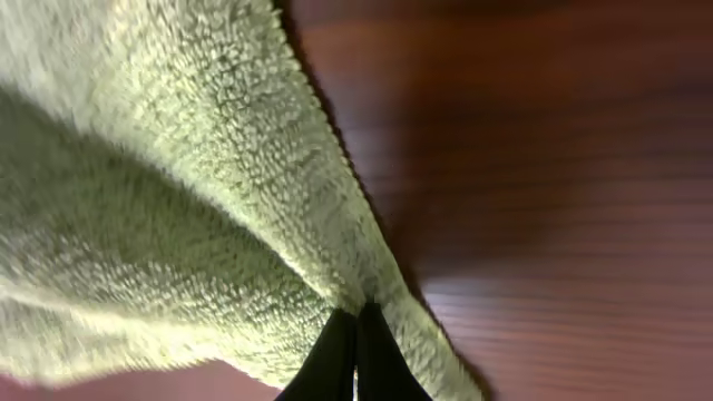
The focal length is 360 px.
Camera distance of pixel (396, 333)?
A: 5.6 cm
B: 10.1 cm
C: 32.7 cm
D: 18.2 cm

B

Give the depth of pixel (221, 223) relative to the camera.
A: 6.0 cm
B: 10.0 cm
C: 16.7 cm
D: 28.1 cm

B

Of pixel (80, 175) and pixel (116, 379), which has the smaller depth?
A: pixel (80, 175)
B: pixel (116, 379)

A

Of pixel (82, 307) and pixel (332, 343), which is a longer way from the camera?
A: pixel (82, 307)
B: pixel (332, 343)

A

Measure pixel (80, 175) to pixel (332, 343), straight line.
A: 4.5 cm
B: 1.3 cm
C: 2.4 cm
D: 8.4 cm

D

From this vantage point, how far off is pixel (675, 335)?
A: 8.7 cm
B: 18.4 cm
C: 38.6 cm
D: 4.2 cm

A

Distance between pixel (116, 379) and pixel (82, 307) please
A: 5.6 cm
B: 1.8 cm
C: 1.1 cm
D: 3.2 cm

A

